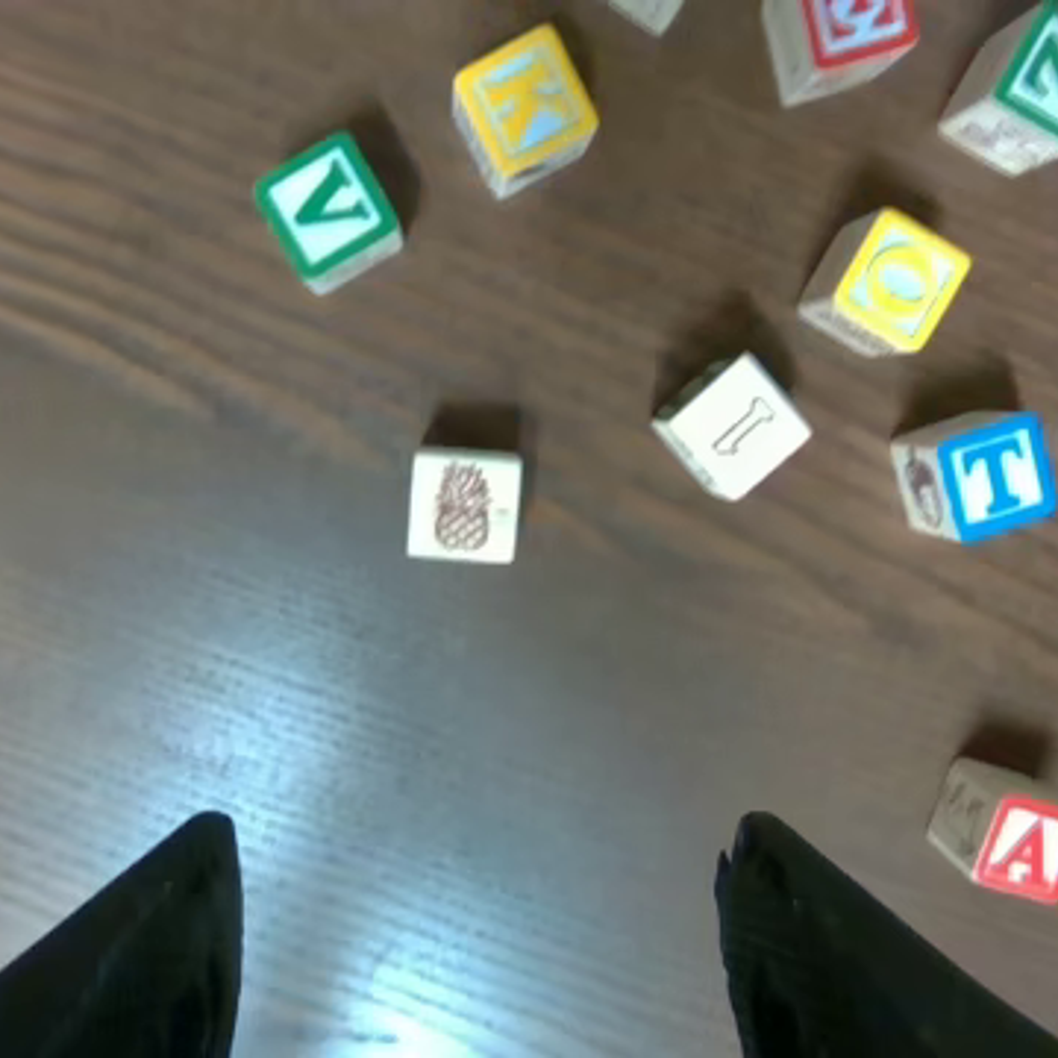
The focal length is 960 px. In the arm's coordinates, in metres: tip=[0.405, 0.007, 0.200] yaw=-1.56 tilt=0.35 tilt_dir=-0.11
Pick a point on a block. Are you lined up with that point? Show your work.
Block: at (521, 104)
Where the gripper would land: (441, 566)
Offset right in the picture ~ 0.019 m
Offset up in the picture ~ 0.130 m
Picture right, in the arm's axes = (cos(yaw), sin(yaw)) = (cos(-1.56), sin(-1.56)) = (0.011, -1.000)
Picture up, in the arm's axes = (-sin(yaw), cos(yaw)) = (1.000, 0.011)
Move = offset right * picture right + offset up * picture up = 0.019 * (0.011, -1.000) + 0.130 * (1.000, 0.011) = (0.130, -0.018) m
Target = tip + move = (0.405, 0.007) + (0.130, -0.018) = (0.535, -0.011) m
Distance to move = sqrt(0.130**2 + (-0.018)**2) = 0.131 m
Lined up (within 0.02 m)? 0.131 >= 0.02, so no
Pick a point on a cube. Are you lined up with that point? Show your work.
Cube: at (1038, 89)
Where the gripper would land: (441, 566)
Offset right in the picture ~ 0.160 m
Offset up in the picture ~ 0.137 m
Picture right, in the arm's axes = (cos(yaw), sin(yaw)) = (cos(-1.56), sin(-1.56)) = (0.011, -1.000)
Picture up, in the arm's axes = (-sin(yaw), cos(yaw)) = (1.000, 0.011)
Move = offset right * picture right + offset up * picture up = 0.160 * (0.011, -1.000) + 0.137 * (1.000, 0.011) = (0.139, -0.158) m
Target = tip + move = (0.405, 0.007) + (0.139, -0.158) = (0.544, -0.151) m
Distance to move = sqrt(0.139**2 + (-0.158)**2) = 0.210 m
Lined up (within 0.02 m)? 0.210 >= 0.02, so no
